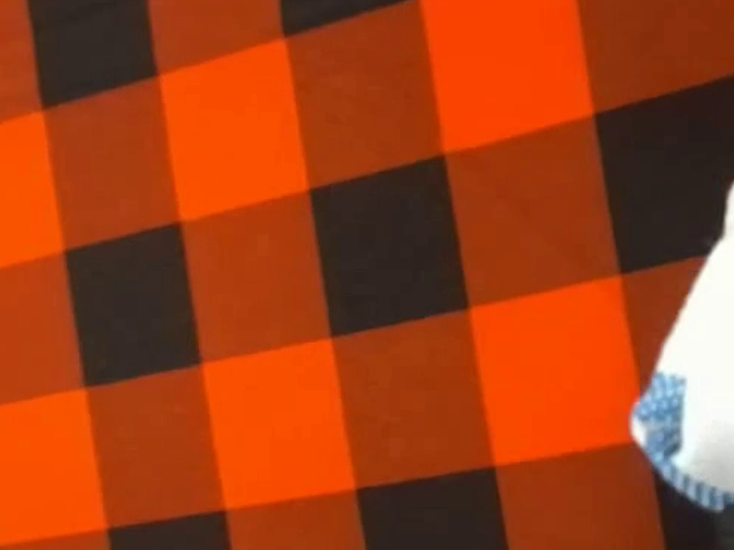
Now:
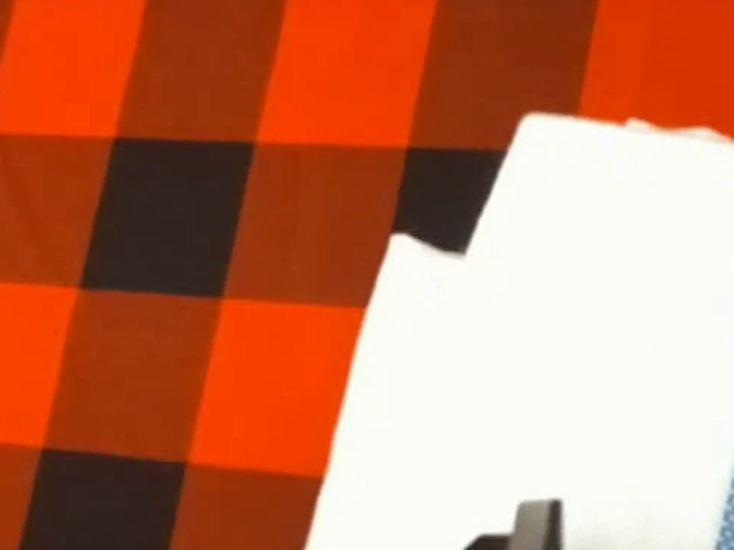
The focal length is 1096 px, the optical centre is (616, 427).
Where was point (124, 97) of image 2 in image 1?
[588, 69]
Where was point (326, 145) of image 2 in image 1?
out of view
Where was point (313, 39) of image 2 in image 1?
out of view
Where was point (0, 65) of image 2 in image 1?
[436, 79]
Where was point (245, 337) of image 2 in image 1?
out of view
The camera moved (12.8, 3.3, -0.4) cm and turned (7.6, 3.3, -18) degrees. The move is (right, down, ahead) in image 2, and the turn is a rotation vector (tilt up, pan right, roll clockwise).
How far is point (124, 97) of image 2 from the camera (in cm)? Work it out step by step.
Same point in image 1: (588, 69)
Lens distortion: small
Without the rotation = (588, 69) rotated by (-7.6, -3.3, 18) degrees = (614, 221)
Parallax in x = 614 - 124 = 490 px
Pixels from centre = 614 - 616 = -2 px
Depth = (focal length * move right - pixels from centre * move ahead) / parallax = (1096 * 12.8 - (-2) * (-0.4)) / 490 = (14028.8 - 0.8) / 490 = 14028 / 490 = 28.6 cm
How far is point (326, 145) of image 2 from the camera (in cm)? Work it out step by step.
Same point in image 1: out of view, so can't triangulate
Depth by eye ≈ 27.3 cm
